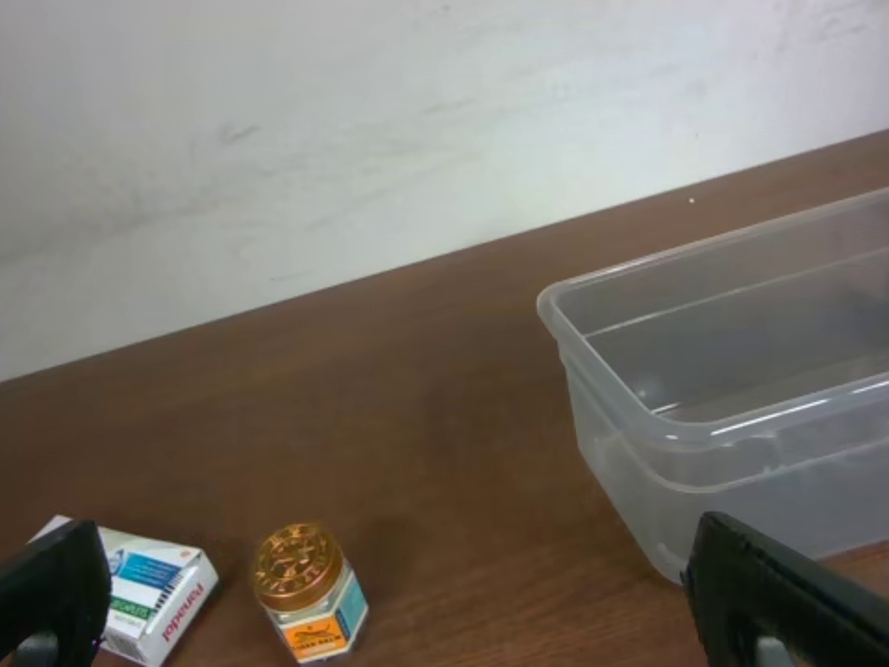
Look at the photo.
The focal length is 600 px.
If I wanted my jaws lined up with the container @ (778, 378), how far would I slide sideways (m)? Round it. Format: JSON Positive means left. Answer: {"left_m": -0.22}
How far in front of the end effector tip, along its axis, is the box @ (162, 571) (m)? Round it. Format: JSON Answer: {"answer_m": 0.15}
Forward distance along the approach axis, fingertips to the jar (m)? Round it. Format: JSON Answer: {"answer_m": 0.11}
fingers to the yellow label how far
(in m) Round it. Format: JSON Answer: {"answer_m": 0.20}
Move the jaws to point at the box @ (162, 571): how far each way (m)? Round it. Format: JSON Positive means left and up. Answer: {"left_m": 0.12, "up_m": -0.17}
